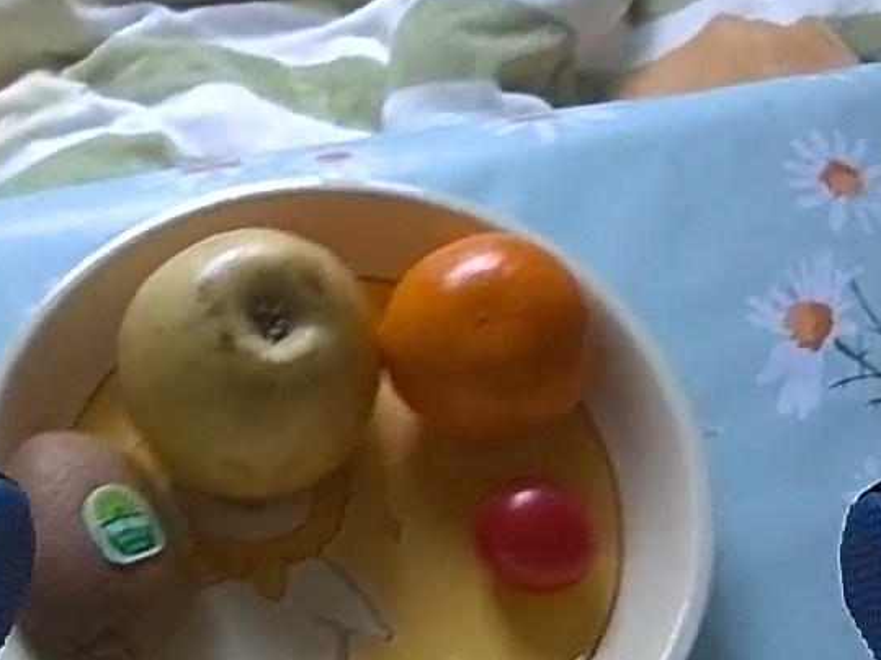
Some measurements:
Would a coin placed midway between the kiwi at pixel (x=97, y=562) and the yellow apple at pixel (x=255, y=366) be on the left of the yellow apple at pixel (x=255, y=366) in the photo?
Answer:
yes
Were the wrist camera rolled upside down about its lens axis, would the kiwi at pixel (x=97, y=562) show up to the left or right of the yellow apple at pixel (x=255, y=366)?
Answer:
right
